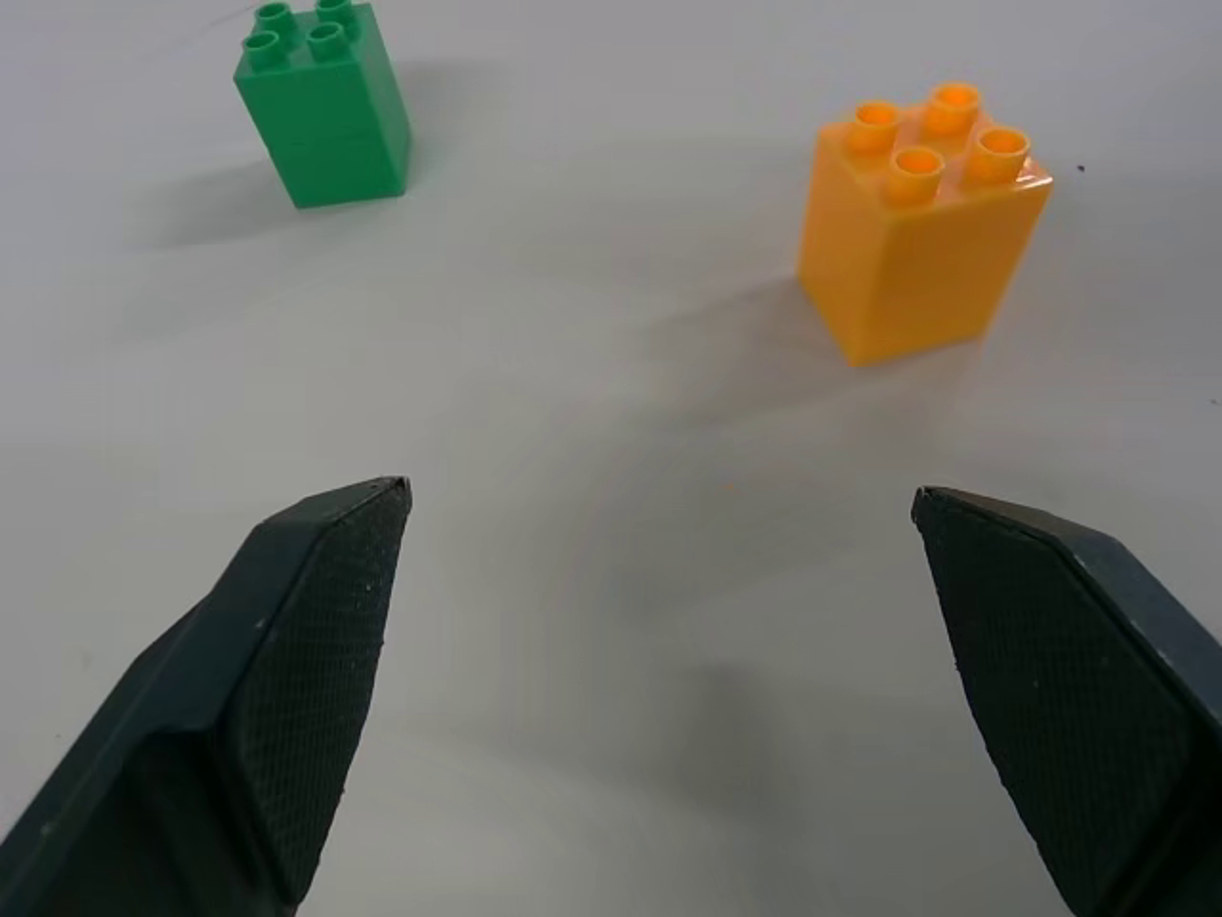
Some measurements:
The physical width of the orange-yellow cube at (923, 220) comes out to 53 mm.
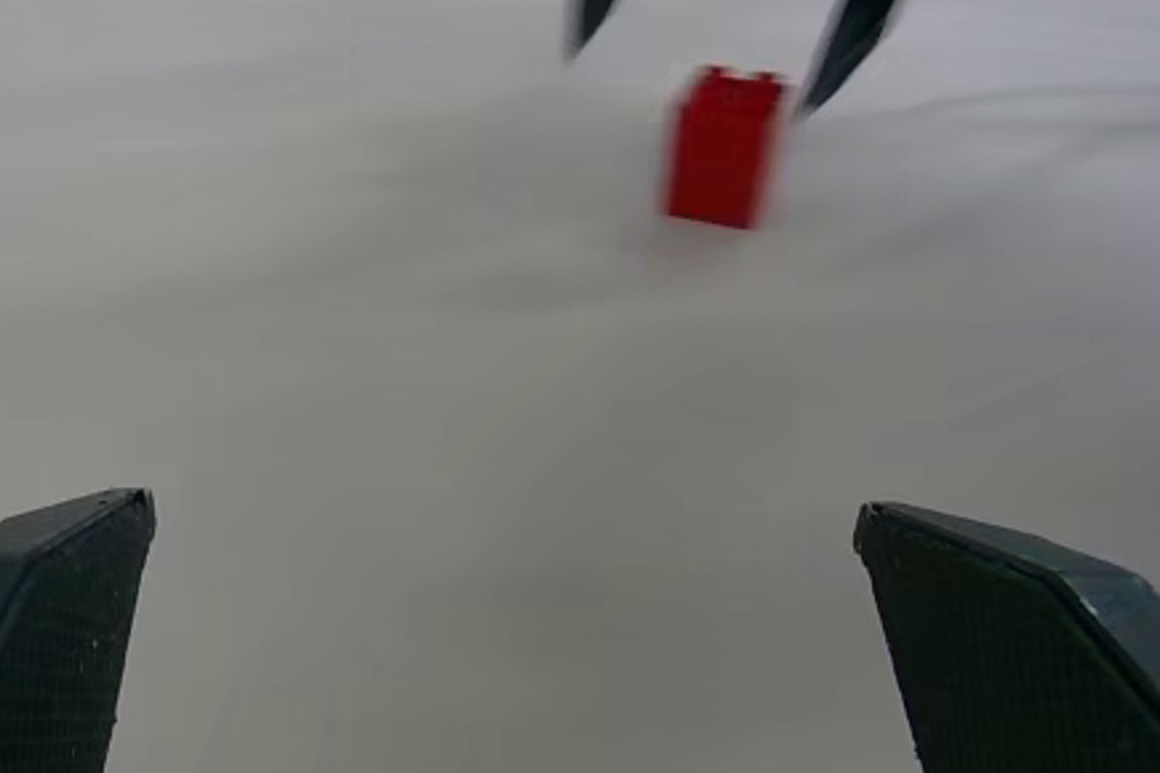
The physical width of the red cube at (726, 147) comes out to 31 mm.
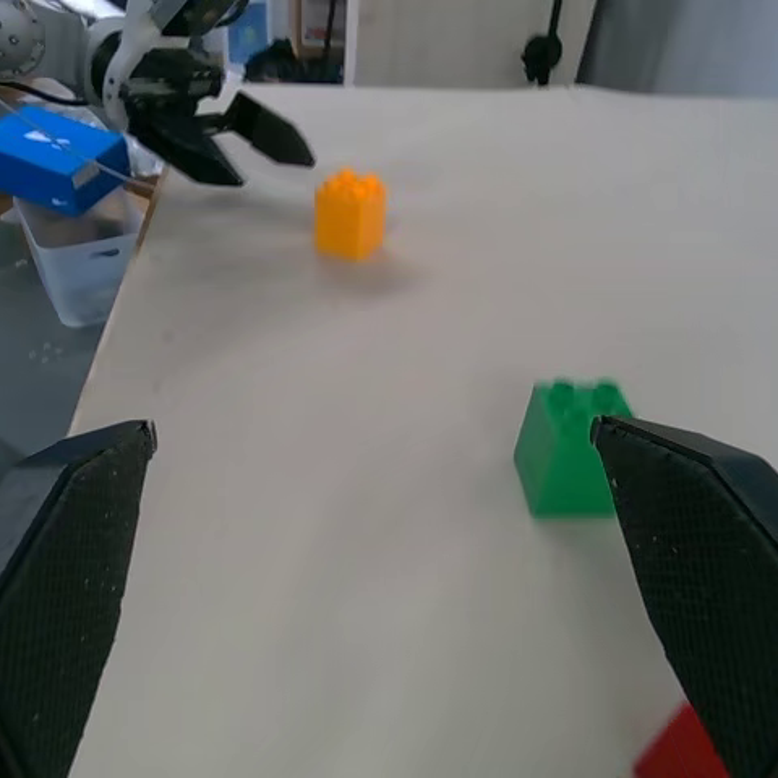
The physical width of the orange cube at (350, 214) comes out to 39 mm.
